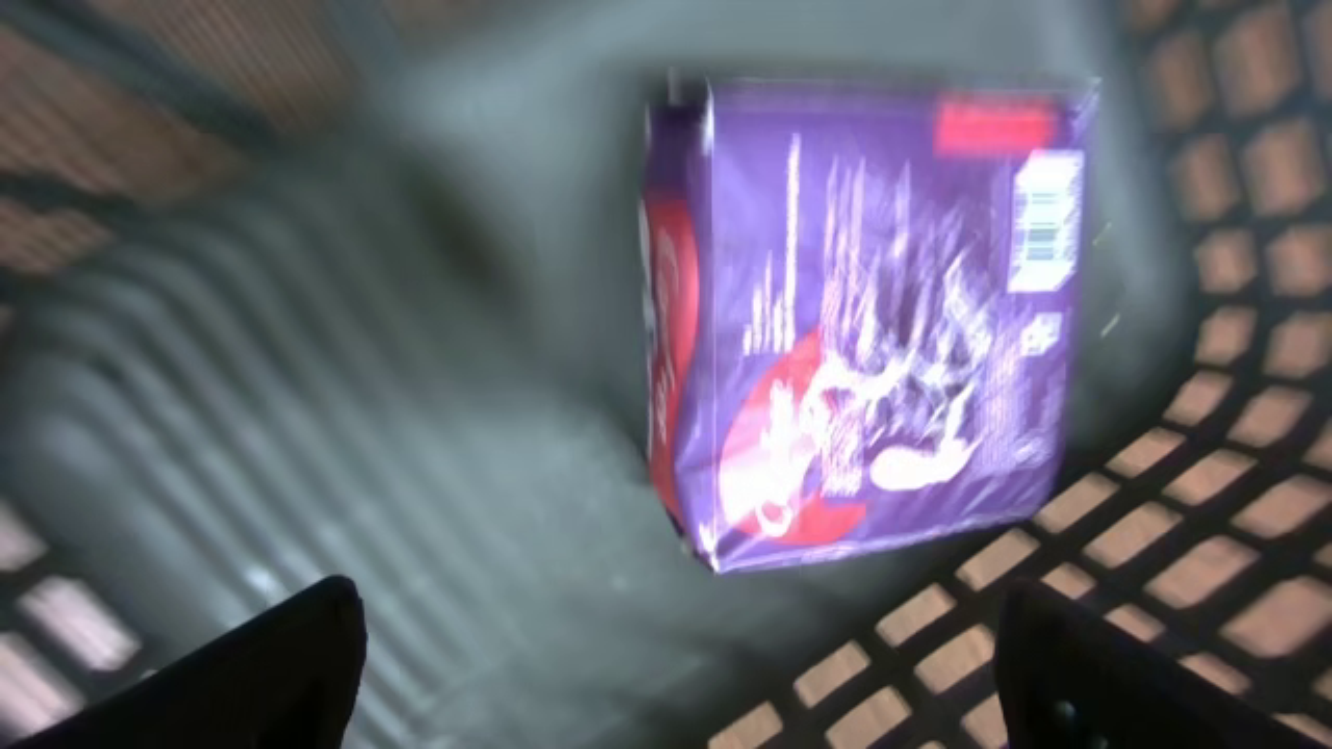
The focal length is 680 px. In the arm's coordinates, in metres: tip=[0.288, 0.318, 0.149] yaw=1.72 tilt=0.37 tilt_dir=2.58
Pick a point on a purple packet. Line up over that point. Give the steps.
Purple packet: at (862, 211)
Spot straight below the gripper: (569, 412)
Offset right in the image: about 0.068 m
Offset up in the image: about 0.062 m
Image right, in the arm's axes = (cos(yaw), sin(yaw)) = (cos(1.72), sin(1.72)) = (-0.149, 0.989)
Image up, in the arm's axes = (-sin(yaw), cos(yaw)) = (-0.989, -0.149)
Move = offset right * image right + offset up * image up = 0.068 * (-0.149, 0.989) + 0.062 * (-0.989, -0.149) = (-0.071, 0.058) m
Target = tip + move = (0.288, 0.318) + (-0.071, 0.058) = (0.217, 0.376) m
Length of the move = sqrt((-0.071)^2 + 0.058^2) = 0.092 m
Lined up to begin with (within 0.02 m)? 0.092 >= 0.02, so no
